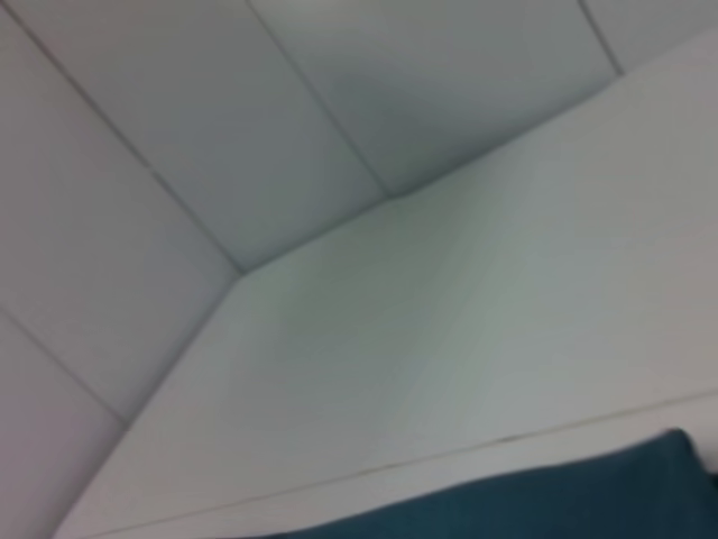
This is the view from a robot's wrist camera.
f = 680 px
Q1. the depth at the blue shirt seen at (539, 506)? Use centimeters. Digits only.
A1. 41.8

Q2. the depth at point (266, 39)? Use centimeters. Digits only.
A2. 98.3

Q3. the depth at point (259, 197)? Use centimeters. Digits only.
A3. 117.7

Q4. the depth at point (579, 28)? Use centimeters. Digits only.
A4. 84.6

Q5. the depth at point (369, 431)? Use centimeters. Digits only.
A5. 61.4

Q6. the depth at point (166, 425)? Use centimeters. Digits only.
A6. 95.8

